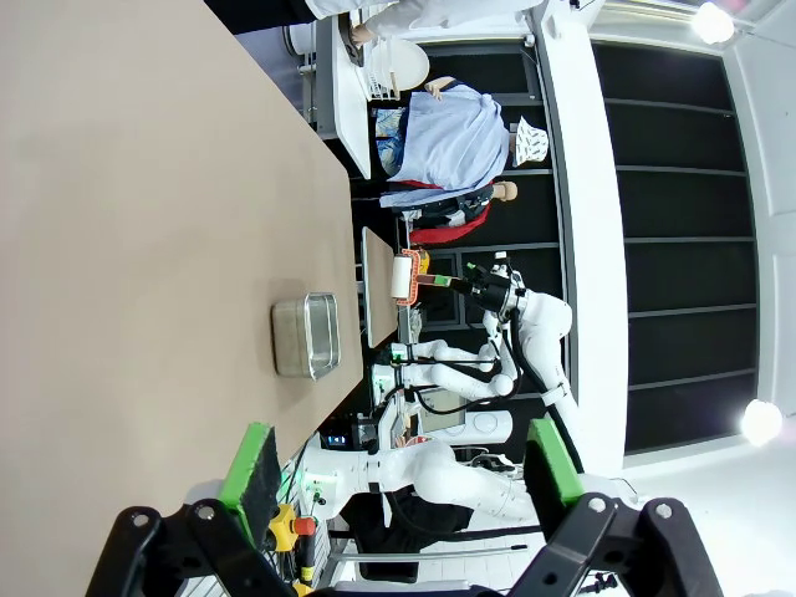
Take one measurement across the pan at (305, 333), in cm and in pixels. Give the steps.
Real span ≈ 11.4 cm
Edge pixels: (302, 296), (309, 379)
Apparent span = √((309 − 302)² + (379 − 296)²) = 83 px
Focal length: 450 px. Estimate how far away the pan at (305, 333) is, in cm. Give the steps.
Depth = focal length × real span ÷ apparent span = 450 × 11.4 ÷ 83 = 61.8 cm
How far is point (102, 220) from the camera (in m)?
0.284
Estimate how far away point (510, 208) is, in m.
4.728
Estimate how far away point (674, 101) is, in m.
4.084
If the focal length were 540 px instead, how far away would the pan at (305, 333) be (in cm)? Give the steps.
Depth = focal length × real span ÷ apparent span = 540 × 11.4 ÷ 83 = 74.2 cm
